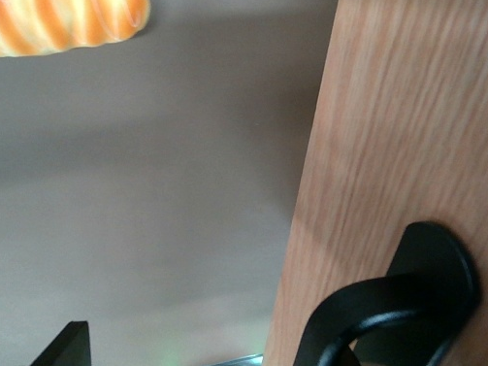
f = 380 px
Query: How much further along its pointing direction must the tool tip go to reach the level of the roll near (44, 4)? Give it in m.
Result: 0.108m.
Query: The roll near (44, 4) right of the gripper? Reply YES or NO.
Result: NO.
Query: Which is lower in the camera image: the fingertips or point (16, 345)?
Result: Point (16, 345) is lower in the camera image.
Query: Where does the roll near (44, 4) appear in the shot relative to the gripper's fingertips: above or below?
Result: The roll near (44, 4) appears above the gripper's fingertips in the shot.
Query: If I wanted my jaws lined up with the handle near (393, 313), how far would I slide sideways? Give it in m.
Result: My estimate is 0.064m right.
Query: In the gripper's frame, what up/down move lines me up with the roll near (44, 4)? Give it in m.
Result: It's 0.156m up in the gripper's frame.
